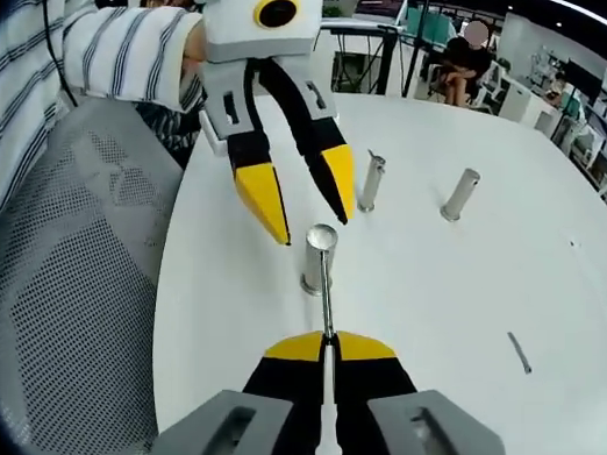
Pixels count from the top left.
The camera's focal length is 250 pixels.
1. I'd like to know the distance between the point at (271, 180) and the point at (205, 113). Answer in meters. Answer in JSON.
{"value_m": 0.061}
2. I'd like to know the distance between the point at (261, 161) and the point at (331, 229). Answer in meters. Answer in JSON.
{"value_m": 0.061}
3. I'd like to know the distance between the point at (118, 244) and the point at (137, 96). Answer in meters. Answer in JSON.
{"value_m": 0.150}
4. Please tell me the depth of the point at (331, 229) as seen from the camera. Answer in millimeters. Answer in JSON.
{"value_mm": 156}
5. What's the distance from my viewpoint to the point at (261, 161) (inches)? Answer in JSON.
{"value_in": 5.2}
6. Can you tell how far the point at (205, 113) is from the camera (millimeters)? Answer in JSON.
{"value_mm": 130}
